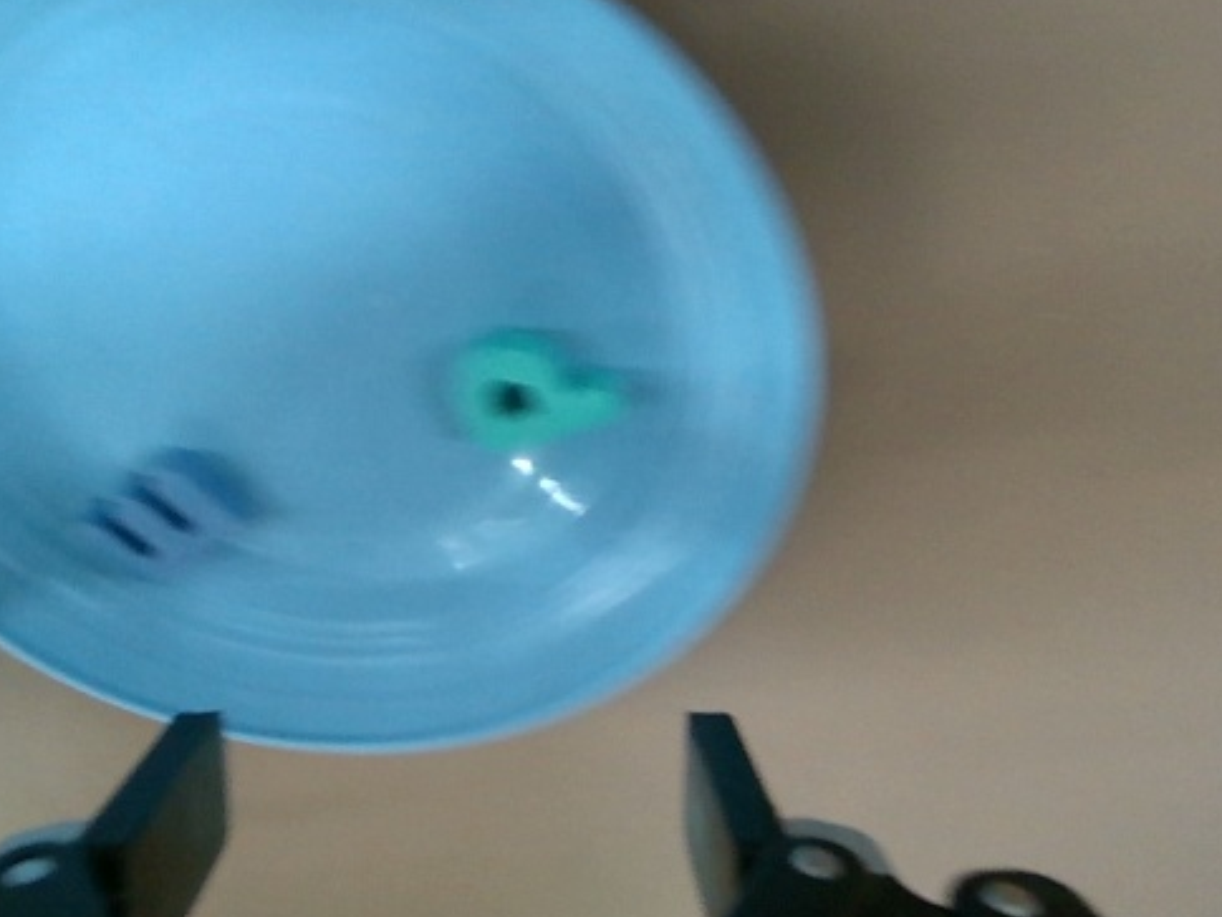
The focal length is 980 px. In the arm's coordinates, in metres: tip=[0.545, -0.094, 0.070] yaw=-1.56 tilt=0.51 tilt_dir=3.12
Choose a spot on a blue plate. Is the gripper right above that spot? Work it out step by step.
Blue plate: at (3, 92)
Where the gripper would land: (474, 484)
Error right in the image ≈ -0.078 m
Error up in the image ≈ 0.092 m
Image right, in the arm's axes = (cos(yaw), sin(yaw)) = (cos(-1.56), sin(-1.56)) = (0.011, -1.000)
Image up, in the arm's axes = (-sin(yaw), cos(yaw)) = (1.000, 0.011)
Move = error right × image right + error up × image up = -0.078 × (0.011, -1.000) + 0.092 × (1.000, 0.011) = (0.091, 0.079) m
Goal = tip + move = (0.545, -0.094) + (0.091, 0.079) = (0.636, -0.015) m
Distance to move = √(0.091² + 0.079²) = 0.121 m
Lined up (within 0.02 m)? 0.121 ≥ 0.02, so no
